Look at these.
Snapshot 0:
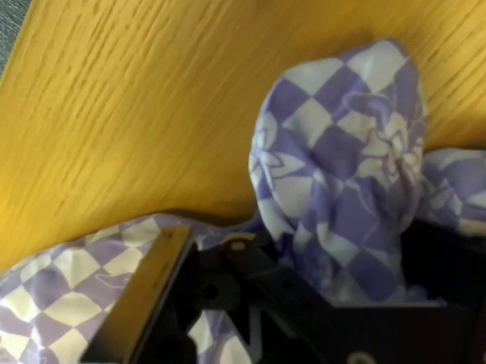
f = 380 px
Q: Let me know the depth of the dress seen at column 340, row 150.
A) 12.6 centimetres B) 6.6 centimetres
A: A
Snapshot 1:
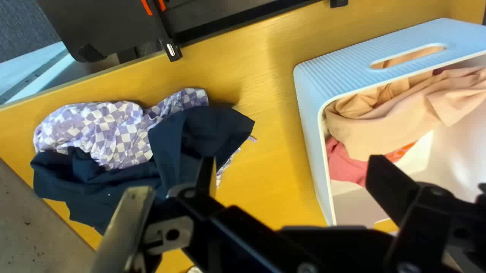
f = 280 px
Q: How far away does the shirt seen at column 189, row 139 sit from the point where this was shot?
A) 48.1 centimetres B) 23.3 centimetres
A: A
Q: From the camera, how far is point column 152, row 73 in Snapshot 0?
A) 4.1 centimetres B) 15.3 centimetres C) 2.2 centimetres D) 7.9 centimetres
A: B
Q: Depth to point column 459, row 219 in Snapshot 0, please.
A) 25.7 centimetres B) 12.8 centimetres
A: B
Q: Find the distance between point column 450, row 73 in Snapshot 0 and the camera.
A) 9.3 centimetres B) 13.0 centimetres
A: B
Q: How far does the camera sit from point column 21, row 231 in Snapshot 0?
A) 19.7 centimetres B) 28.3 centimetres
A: A
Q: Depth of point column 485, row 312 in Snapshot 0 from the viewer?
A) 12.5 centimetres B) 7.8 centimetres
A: B
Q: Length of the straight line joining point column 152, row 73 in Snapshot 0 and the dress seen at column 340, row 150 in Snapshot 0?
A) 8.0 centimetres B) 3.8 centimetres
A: A
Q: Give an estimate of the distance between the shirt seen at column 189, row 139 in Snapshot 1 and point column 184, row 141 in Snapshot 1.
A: 1.0 centimetres
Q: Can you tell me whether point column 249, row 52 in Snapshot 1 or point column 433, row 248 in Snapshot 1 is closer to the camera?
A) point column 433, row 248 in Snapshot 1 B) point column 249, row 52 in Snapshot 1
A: A
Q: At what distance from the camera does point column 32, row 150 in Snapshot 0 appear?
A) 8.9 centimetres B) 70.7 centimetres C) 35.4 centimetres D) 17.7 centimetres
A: D
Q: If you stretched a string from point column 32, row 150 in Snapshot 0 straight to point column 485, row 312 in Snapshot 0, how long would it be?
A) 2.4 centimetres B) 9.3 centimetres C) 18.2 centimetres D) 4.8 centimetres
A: C
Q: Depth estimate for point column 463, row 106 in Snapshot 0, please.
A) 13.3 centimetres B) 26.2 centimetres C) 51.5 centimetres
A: A
